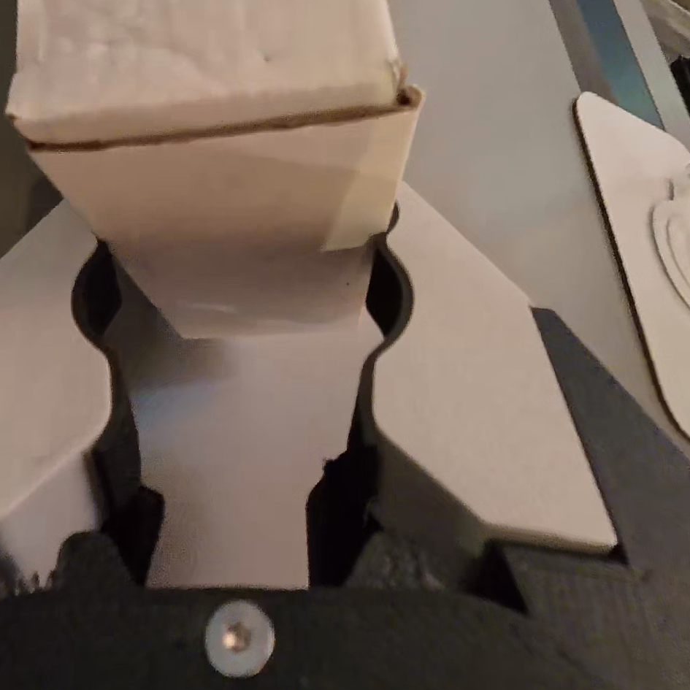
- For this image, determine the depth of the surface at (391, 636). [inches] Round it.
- 2 in.
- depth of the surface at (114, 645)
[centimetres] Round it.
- 5 cm.
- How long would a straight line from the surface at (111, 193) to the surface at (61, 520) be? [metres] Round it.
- 0.04 m.
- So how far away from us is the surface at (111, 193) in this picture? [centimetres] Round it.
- 8 cm.
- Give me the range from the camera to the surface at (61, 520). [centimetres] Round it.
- 7 cm.
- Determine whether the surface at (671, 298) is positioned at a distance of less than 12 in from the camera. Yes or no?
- No.
